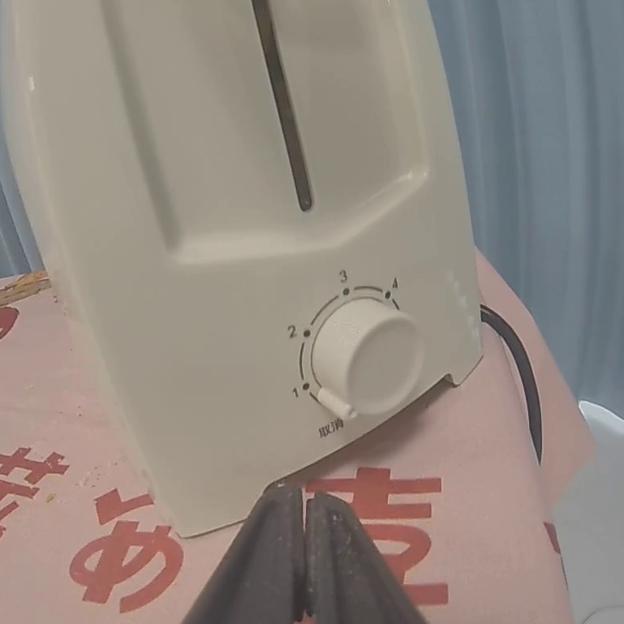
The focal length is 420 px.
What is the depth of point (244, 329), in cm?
9.4
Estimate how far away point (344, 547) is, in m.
0.069
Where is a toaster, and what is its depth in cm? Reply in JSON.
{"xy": [226, 174], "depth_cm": 9.2}
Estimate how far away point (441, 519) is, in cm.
9.9
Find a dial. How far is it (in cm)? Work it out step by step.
Position in the image: (360, 353)
Edges: (366, 297), (366, 416)
Span in the image = 416 − 297 = 119 px
Actual span ≈ 3.0 cm
Depth = focal length × actual span / span in the image = 420 × 3.0 / 119 = 10.6 cm
